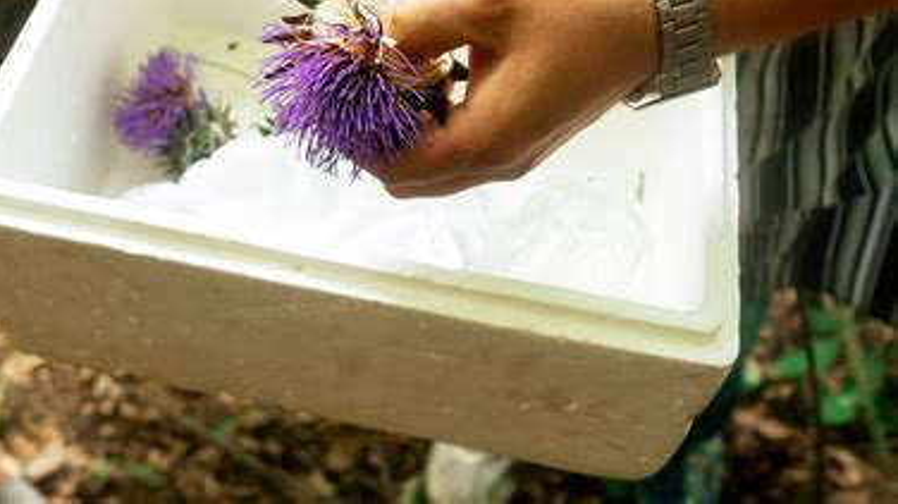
How far off is the silver wristwatch seen at (677, 22) from the white styrofoam box seen at (297, 302)? Roughly is fine. 23 centimeters
